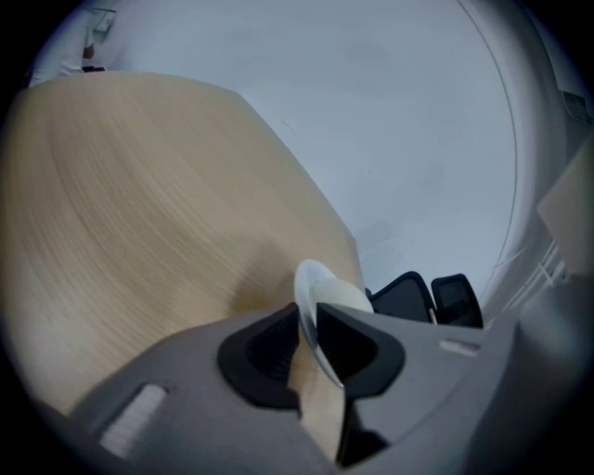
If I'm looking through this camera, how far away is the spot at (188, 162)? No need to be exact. 15 centimetres.
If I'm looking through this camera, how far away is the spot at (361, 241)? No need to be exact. 79 centimetres.
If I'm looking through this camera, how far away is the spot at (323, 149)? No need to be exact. 53 centimetres.
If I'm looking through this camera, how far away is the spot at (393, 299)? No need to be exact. 63 centimetres.
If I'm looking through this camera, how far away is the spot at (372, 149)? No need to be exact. 50 centimetres.
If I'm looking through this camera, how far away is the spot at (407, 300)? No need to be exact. 55 centimetres.
